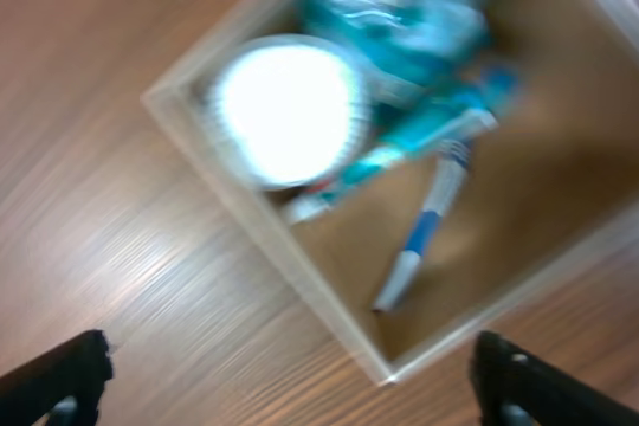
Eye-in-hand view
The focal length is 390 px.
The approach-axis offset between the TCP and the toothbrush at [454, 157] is 190 mm.
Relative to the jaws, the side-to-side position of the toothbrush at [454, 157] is 117 mm right.
